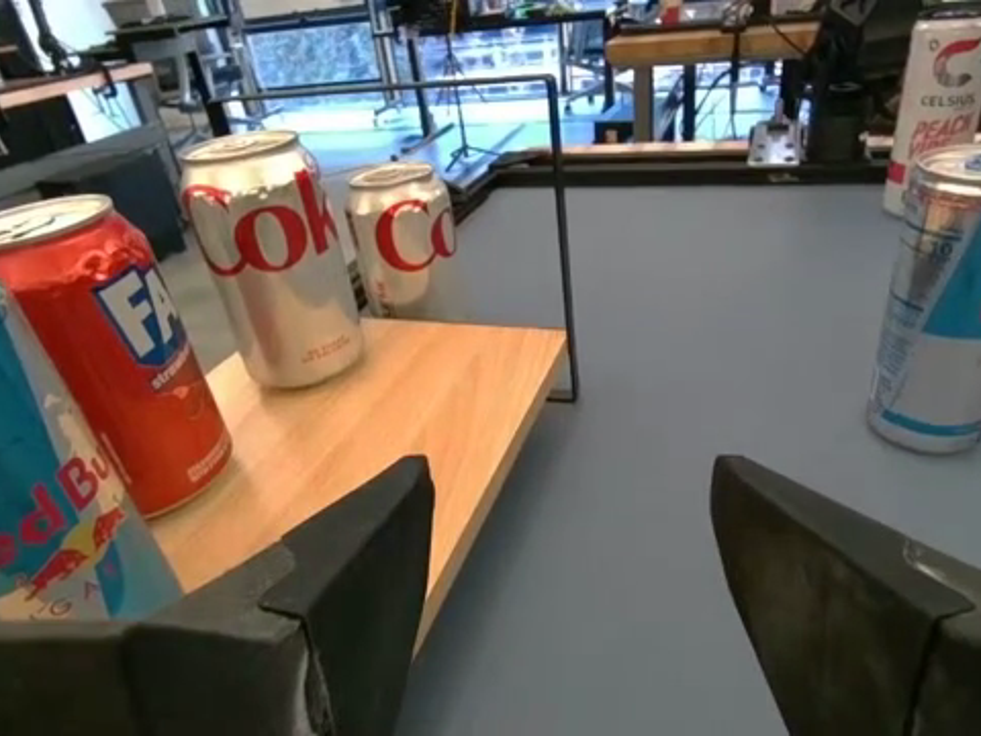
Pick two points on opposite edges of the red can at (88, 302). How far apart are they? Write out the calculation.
Physical size ≈ 12.8 cm
Edges: (18, 207), (216, 473)
Size in the image = √((216 − 18)² + (473 − 207)²) = 332 px
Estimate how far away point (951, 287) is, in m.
0.282
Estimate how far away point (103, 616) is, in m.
0.179
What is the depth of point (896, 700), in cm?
6.3
